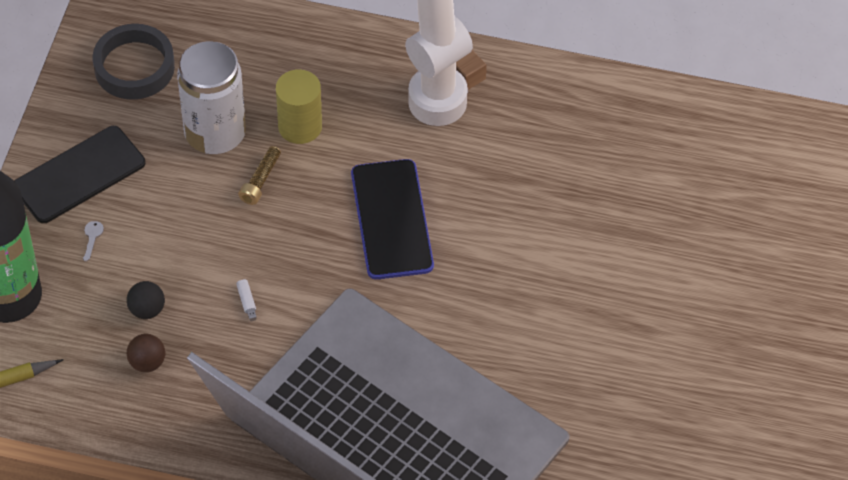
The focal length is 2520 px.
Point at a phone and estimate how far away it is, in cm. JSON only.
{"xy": [392, 219], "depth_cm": 289.3}
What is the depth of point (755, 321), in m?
2.831
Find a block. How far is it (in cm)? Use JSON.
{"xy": [472, 69], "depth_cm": 298.5}
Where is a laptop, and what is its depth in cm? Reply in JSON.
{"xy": [385, 406], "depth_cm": 275.1}
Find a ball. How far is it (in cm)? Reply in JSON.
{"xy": [145, 300], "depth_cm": 279.3}
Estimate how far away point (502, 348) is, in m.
2.809
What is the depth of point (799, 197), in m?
2.925
